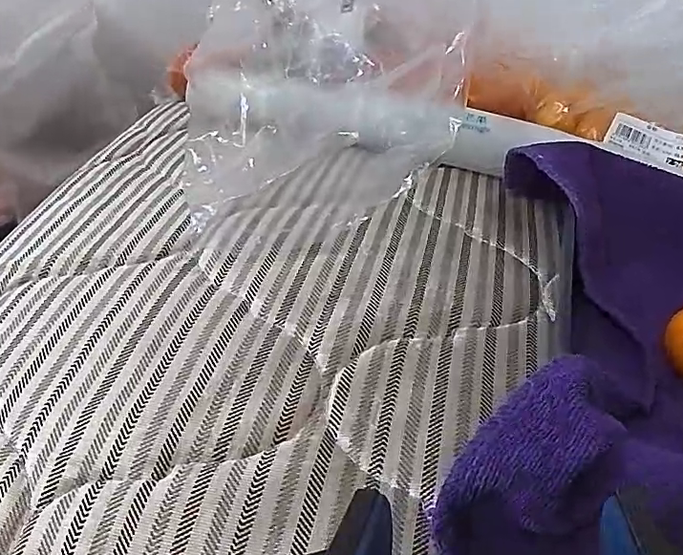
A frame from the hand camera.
the spot at pixel (293,66) rearward offset from the spot at pixel (48,505):
13.1 cm
farther-by the spot at pixel (73,53) vs the spot at pixel (331,76):
11.3 cm
the spot at pixel (537,153) distance from lens:
25.9 cm
viewer distance to the spot at pixel (56,278):
23.1 cm
the spot at pixel (587,324) depth from viewpoint:
20.5 cm
